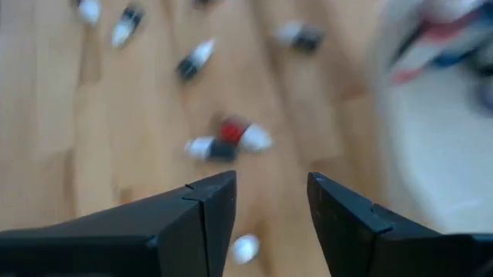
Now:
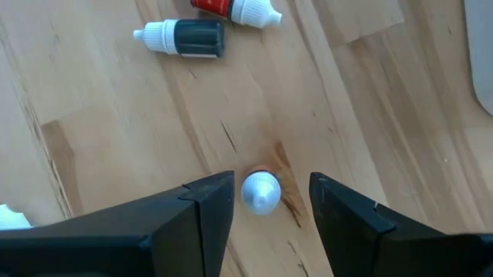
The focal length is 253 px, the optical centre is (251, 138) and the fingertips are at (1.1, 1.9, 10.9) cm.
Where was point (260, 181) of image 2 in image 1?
[244, 242]
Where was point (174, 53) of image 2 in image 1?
[206, 158]
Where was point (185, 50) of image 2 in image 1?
[212, 159]
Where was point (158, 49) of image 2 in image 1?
[197, 157]
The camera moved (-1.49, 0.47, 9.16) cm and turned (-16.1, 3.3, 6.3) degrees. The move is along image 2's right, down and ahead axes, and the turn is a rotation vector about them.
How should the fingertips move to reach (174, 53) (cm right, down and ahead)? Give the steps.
Match in image 1: (206, 158)
Lens distortion: small
Corrected for the turn = (206, 158) rotated by (16.1, -3.3, -6.3) degrees = (188, 92)
Disparity in y = 92 - 53 = 39 px
Pixels from centre = 92 - 138 = -46 px
Depth = (focal length * move down - pixels from centre * move ahead) / disparity = (253 * 0.47 - (-46) * 9.16) / 39 = (118.91 - (-421.36)) / 39 = 540.27 / 39 = 13.9 cm
Right of the camera = (x - centre x) * depth / focal length = (174 - 251) * 13.9 / 253 = -4.2 cm
Down from the camera = (y - centre y) * depth / focal length = (53 - 138) * 13.9 / 253 = -4.7 cm
From the fingertips = (right, down, depth) - fingertips = (-4.2, -4.7, 13.9) - (1.1, 1.9, 10.9) = (-5.3, -6.6, 3.0) cm
Between the fingers? no
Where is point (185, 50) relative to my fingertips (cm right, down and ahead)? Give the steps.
Match in image 1: (212, 159)
Lens distortion: small
Corrected for the turn = (212, 159) rotated by (16.1, -3.3, -6.3) degrees = (195, 92)
Disparity in y = 92 - 50 = 42 px
Pixels from centre = 92 - 138 = -46 px
Depth = (focal length * move down - pixels from centre * move ahead) / disparity = (253 * 0.47 - (-46) * 9.16) / 42 = (118.91 - (-421.36)) / 42 = 540.27 / 42 = 12.9 cm
Right of the camera = (x - centre x) * depth / focal length = (185 - 251) * 12.9 / 253 = -3.4 cm
Down from the camera = (y - centre y) * depth / focal length = (50 - 138) * 12.9 / 253 = -4.5 cm
From the fingertips = (right, down, depth) - fingertips = (-3.4, -4.5, 12.9) - (1.1, 1.9, 10.9) = (-4.5, -6.4, 2.0) cm
Between the fingers? no
